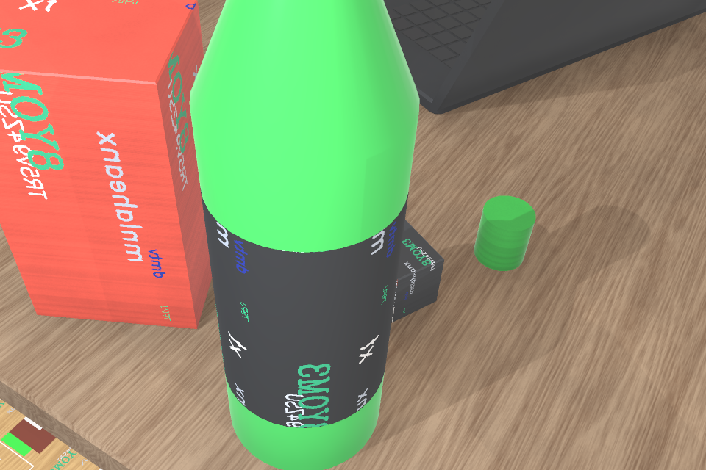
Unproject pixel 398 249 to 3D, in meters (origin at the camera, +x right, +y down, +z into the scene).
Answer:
(0.017, 0.005, 0.274)

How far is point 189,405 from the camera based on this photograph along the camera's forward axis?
0.368 m

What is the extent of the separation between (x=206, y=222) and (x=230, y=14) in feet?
0.266

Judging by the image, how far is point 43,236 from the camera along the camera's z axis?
0.359 m

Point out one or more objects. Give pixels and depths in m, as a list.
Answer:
- cylinder (504, 233): 0.423 m

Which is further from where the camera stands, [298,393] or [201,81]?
[298,393]

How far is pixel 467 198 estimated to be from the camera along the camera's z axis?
492 mm

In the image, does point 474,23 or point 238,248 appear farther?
point 474,23

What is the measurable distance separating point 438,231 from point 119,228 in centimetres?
20.4

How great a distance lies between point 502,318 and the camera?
418 mm

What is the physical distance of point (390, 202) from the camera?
24.3 cm

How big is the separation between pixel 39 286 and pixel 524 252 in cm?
27.8

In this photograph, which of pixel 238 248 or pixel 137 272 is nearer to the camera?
pixel 238 248

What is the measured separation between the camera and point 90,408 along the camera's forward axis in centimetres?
36.4

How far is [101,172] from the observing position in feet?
1.071

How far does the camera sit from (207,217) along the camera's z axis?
0.257 metres

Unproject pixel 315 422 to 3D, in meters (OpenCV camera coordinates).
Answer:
(-0.016, 0.081, 0.315)

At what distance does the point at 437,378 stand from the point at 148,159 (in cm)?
18.6
